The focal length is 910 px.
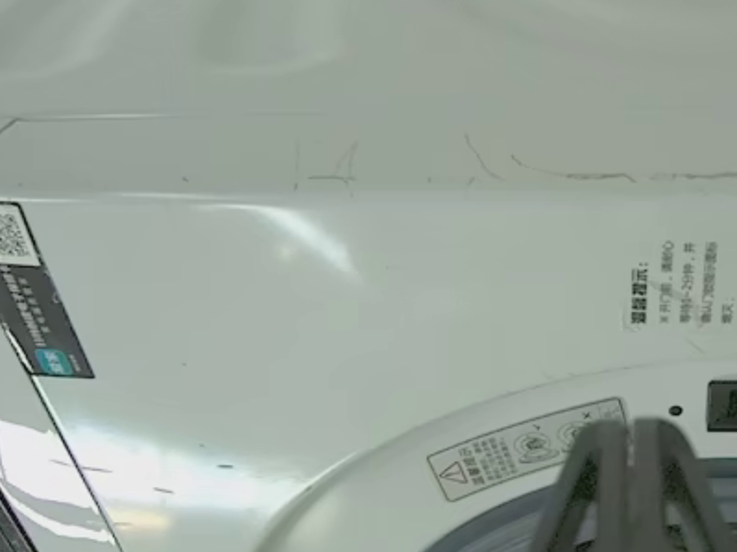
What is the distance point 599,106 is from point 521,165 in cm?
5.2

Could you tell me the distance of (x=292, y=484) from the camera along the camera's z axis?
14.15 inches

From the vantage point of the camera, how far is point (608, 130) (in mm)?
291

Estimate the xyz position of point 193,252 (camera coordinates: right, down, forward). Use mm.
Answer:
(-52, -6, 310)

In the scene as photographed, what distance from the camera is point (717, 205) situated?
258 mm

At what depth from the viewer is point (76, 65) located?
0.401m

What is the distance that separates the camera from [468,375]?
0.312m

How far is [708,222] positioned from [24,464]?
0.274 metres

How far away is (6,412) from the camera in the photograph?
1.218ft

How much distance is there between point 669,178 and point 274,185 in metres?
0.117

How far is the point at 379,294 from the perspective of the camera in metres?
0.303

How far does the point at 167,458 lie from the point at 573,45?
22.0cm

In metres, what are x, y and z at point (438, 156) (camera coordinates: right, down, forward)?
(0.022, -0.037, 0.292)

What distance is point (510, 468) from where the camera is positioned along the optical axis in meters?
0.358

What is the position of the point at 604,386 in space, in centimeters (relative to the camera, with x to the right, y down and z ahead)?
(8.4, 3.9, 32.4)

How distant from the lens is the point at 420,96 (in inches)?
13.18
